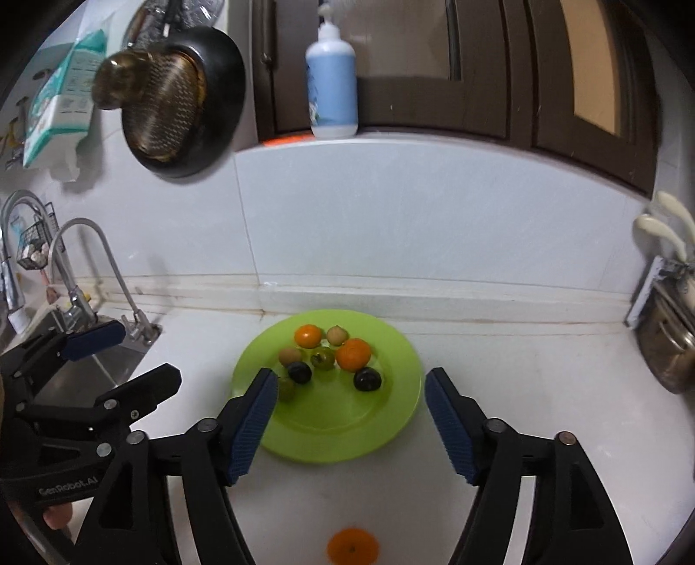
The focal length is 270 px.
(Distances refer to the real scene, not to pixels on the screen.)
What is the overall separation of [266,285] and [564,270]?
18.62 inches

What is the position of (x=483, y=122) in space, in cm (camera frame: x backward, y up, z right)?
(-27.8, 24.5, 18.3)

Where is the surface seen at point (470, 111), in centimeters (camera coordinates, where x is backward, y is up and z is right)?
(-27.3, 25.7, 16.3)

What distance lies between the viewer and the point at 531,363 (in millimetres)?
302

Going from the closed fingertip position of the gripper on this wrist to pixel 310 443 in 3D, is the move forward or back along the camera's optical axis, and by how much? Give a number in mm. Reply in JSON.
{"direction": "forward", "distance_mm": 100}

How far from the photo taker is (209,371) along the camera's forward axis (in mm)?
317

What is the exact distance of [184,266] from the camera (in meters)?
0.400

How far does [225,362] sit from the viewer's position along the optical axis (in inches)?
13.03

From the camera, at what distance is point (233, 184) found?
30.9 cm

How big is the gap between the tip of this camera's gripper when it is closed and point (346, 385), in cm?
17.8

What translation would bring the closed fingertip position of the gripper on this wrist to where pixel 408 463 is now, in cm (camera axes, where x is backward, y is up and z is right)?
(-9.0, -12.1, 5.4)

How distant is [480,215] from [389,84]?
0.700 ft

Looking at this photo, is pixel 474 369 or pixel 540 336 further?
pixel 540 336

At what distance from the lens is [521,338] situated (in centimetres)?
34.2

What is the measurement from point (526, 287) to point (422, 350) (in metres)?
0.194

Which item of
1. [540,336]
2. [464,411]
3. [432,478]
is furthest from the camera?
[540,336]

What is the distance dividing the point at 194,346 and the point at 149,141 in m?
0.308

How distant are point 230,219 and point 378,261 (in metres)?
0.218

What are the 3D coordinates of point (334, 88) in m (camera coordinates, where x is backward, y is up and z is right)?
(-0.234, 0.239, -0.019)

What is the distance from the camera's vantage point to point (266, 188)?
0.311 metres

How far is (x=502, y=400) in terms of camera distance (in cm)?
26.5

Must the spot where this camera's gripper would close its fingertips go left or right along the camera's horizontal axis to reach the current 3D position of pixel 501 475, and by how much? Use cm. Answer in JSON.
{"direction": "right", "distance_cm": 3.9}

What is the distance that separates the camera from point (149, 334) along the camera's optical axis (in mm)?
378

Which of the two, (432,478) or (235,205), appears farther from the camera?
(235,205)

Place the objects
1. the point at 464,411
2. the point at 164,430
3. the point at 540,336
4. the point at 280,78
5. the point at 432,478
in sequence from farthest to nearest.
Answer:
the point at 540,336
the point at 280,78
the point at 164,430
the point at 432,478
the point at 464,411

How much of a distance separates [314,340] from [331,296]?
0.077 meters
